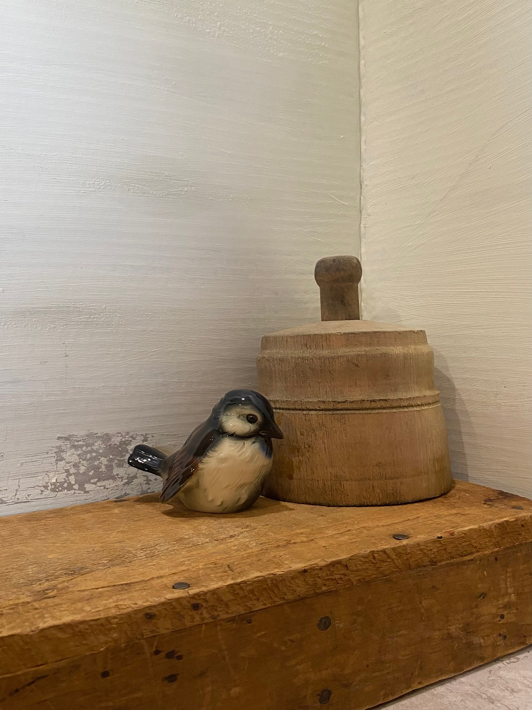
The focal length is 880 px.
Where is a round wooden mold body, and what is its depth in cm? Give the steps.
Position in the image: (353, 414)
Opposite edges: (295, 329), (413, 499)
Size in pixels = √((413 − 295)² + (499 − 329)²) = 207 px
Physical size ≈ 12.3 cm
Depth = focal length × physical size / size in pixels = 880 × 12.3 / 207 = 52.3 cm
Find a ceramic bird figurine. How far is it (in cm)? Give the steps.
Position in the image: (218, 456)
Opposite edges: (160, 496), (274, 418)
Size in pixels = √((274 − 160)² + (496 − 418)²) = 138 px
Physical size ≈ 7.8 cm
Depth = focal length × physical size / size in pixels = 880 × 7.8 / 138 = 49.7 cm
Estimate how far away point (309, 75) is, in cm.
64.2
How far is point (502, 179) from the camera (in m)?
0.552
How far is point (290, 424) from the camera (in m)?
0.527
